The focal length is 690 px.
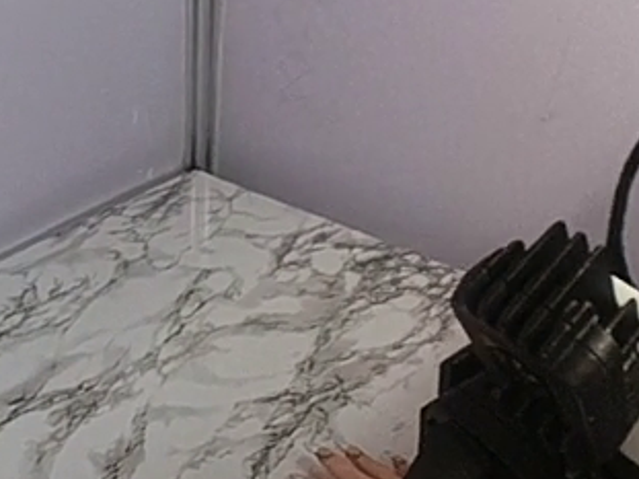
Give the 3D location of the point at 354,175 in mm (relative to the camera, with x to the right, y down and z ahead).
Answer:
(43, -77, 847)

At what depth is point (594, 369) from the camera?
0.113 m

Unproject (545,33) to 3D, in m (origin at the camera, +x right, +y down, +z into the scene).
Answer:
(0.232, -0.203, 0.658)

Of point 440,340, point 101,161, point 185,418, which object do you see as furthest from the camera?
point 101,161

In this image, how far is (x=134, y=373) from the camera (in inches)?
22.09

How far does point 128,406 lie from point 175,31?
51.1cm

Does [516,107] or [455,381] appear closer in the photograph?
[455,381]

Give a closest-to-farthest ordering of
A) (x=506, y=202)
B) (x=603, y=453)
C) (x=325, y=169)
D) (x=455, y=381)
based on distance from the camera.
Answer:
(x=603, y=453)
(x=455, y=381)
(x=506, y=202)
(x=325, y=169)

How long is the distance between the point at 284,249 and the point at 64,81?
1.009ft

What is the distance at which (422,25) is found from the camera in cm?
72.6

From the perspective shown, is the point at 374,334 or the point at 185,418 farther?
the point at 374,334

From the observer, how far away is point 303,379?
575 mm

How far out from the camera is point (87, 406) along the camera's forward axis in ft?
1.701

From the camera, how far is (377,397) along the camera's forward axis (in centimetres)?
56.5

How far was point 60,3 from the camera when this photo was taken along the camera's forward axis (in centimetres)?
67.5

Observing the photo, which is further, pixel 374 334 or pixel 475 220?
pixel 475 220

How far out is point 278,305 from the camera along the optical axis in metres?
0.667

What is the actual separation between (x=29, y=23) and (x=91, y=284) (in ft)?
0.917

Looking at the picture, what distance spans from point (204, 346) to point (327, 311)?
0.420ft

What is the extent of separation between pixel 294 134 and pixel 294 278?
0.772 ft

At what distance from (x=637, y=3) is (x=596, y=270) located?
1.923 ft

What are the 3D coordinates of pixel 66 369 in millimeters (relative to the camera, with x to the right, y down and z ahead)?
(-211, 111, 551)

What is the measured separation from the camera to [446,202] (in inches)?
31.19
